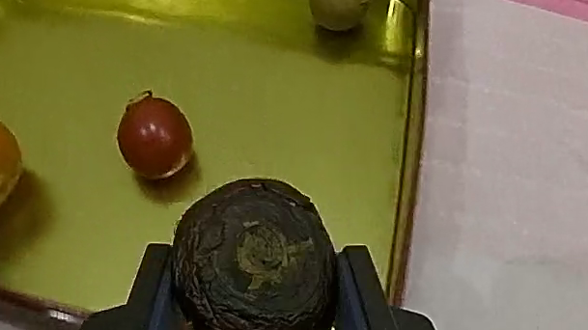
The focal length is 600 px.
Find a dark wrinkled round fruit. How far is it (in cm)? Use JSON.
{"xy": [256, 289], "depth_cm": 10.6}
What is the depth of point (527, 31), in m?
0.255
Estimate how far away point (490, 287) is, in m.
0.192
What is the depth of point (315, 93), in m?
0.243
